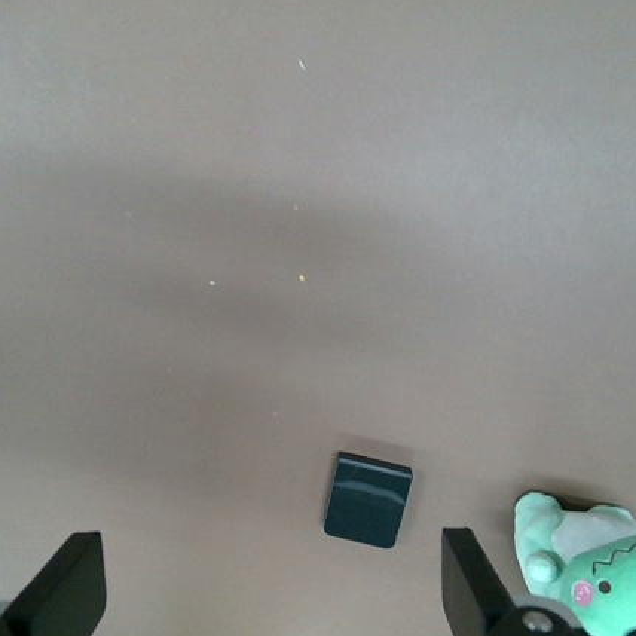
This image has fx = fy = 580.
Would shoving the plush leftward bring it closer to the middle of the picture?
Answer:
yes
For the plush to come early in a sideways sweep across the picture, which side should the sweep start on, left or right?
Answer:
right
